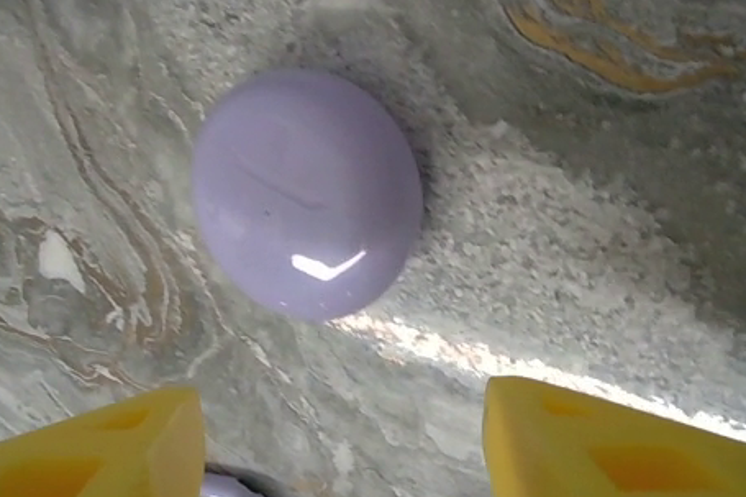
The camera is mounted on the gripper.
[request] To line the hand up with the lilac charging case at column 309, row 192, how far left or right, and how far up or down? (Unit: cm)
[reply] Left by 0.5 centimetres, then up by 2.0 centimetres.
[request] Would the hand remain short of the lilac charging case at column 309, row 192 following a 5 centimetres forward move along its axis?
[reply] No.
